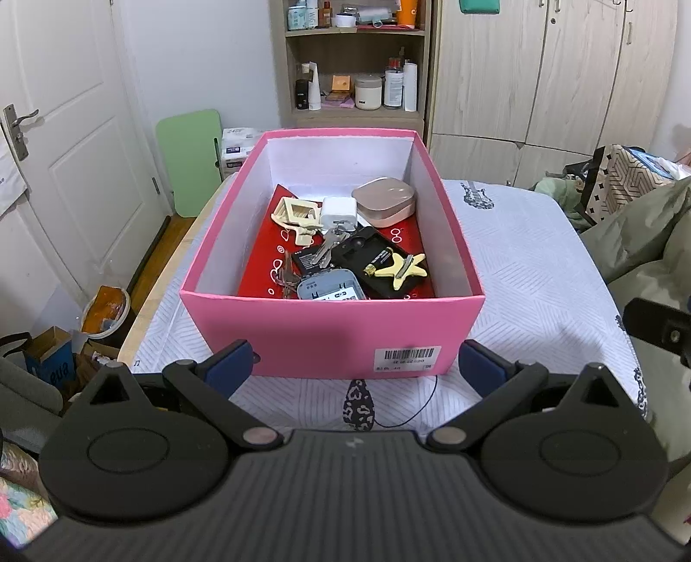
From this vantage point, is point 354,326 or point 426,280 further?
point 426,280

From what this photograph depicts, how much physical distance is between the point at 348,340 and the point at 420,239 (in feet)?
0.645

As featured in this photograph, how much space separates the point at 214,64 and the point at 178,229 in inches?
35.34

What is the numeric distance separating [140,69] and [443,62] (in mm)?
1386

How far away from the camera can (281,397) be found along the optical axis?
26.4 centimetres

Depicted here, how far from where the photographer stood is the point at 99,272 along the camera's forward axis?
1.063 m

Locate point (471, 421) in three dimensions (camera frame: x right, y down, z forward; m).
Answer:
(0.026, 0.035, 0.063)

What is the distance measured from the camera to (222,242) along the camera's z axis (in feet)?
0.895

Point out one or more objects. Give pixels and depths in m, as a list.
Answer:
- pink box [333,333]: 0.221 m
- white charger [339,212]: 0.378 m
- yellow star clip [400,269]: 0.310 m
- pink case [385,201]: 0.393 m

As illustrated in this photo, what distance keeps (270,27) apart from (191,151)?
0.726 m

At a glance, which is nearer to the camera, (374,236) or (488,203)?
(374,236)

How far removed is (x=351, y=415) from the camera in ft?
0.834

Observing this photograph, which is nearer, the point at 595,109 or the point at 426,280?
the point at 426,280

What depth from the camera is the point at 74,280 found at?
908 mm

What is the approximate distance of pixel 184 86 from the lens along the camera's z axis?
1.231 metres

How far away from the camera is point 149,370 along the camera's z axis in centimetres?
26.9

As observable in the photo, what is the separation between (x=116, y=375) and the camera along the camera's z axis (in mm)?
73

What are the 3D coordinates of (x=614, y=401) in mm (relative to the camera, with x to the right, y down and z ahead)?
(71, 37, 60)
